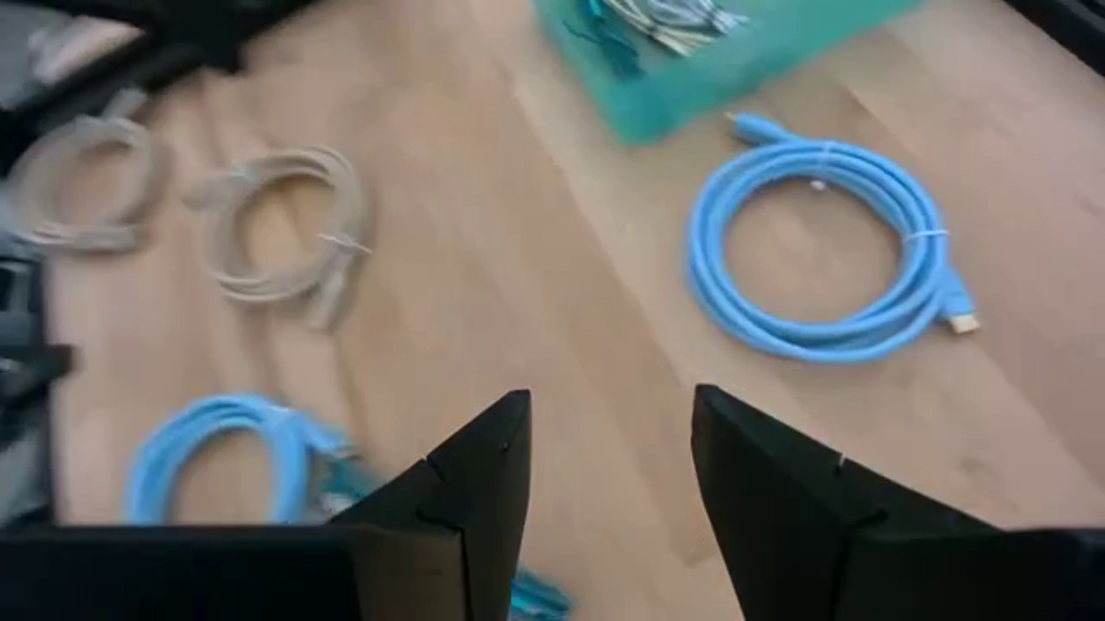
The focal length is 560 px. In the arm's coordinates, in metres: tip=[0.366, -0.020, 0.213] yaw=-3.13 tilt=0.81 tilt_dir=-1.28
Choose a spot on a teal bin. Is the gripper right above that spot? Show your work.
Teal bin: at (684, 85)
Spot straight below the gripper: (684, 502)
Error right in the picture ≈ 0.025 m
Error up in the picture ≈ 0.251 m
Picture right, in the arm's axes = (cos(yaw), sin(yaw)) = (cos(-3.13), sin(-3.13)) = (-1.000, -0.012)
Picture up, in the arm's axes = (-sin(yaw), cos(yaw)) = (0.012, -1.000)
Move = error right * picture right + error up * picture up = 0.025 * (-1.000, -0.012) + 0.251 * (0.012, -1.000) = (-0.022, -0.251) m
New position = tip + move = (0.366, -0.020) + (-0.022, -0.251) = (0.344, -0.271) m
Distance to move = sqrt((-0.022)^2 + (-0.251)^2) = 0.252 m
Lined up (within 0.02 m)? 0.252 >= 0.02, so no
